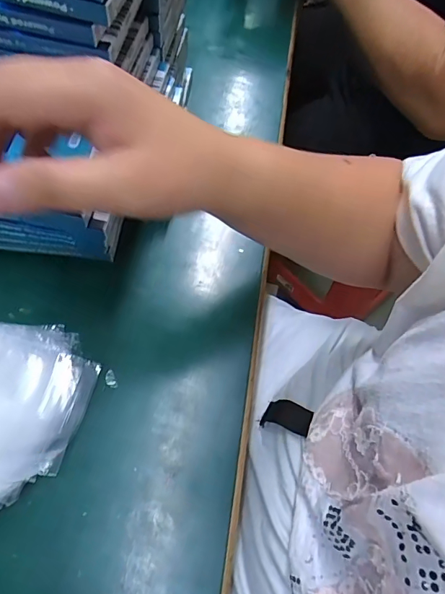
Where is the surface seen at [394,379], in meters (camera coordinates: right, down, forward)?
(0.095, 0.046, 0.234)

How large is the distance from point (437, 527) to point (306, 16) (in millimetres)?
575

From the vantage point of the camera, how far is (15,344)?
301 mm

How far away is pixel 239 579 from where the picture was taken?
0.348 meters

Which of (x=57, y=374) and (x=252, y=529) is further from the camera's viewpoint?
(x=252, y=529)

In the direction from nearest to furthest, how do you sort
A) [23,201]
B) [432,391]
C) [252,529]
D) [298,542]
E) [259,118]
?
[23,201] → [432,391] → [298,542] → [252,529] → [259,118]

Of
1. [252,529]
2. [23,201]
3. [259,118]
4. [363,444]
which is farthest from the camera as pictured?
[259,118]

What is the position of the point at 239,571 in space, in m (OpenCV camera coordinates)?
(0.013, 0.234, 0.348)

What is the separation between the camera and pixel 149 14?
0.960 ft

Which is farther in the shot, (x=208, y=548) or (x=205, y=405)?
(x=205, y=405)

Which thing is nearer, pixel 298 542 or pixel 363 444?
pixel 363 444

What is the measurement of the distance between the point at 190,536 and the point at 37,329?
7.10 inches

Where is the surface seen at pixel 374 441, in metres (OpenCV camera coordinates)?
(0.086, 0.083, 0.238)

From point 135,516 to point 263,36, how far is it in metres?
0.540

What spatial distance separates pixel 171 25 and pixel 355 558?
0.394m

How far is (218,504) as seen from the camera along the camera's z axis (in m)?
0.275

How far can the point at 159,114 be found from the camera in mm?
178

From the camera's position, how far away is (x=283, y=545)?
0.311 metres

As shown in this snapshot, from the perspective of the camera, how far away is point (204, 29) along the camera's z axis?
0.471 metres

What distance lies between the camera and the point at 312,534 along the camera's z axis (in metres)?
0.282

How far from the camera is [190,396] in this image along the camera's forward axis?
30.2 cm

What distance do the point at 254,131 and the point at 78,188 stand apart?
292mm

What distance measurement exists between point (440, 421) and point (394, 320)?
0.311 feet
